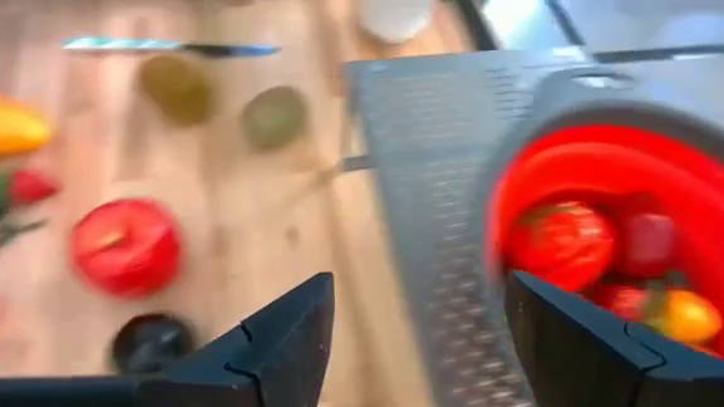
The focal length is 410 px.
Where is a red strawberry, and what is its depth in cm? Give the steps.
Pixel: (34, 187)
Endpoints: (34, 171), (34, 202)
Apparent span = 202 - 171 = 31 px
Actual span ≈ 2.8 cm
Depth = focal length · actual span / apparent span = 410 · 2.8 / 31 = 37.0 cm
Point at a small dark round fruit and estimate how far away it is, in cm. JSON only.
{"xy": [154, 341], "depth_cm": 29.2}
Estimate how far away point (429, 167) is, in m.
0.28
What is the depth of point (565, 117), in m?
0.21
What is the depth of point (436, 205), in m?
0.27
